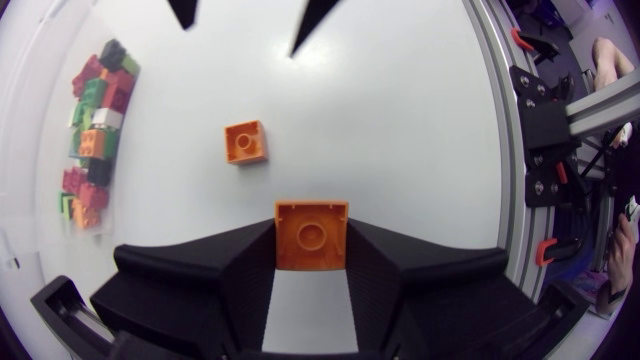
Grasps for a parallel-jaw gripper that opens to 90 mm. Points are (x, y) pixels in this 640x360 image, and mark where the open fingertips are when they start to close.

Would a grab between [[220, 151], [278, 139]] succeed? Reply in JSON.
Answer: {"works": true}

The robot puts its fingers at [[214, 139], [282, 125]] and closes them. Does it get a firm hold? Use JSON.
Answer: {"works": true}

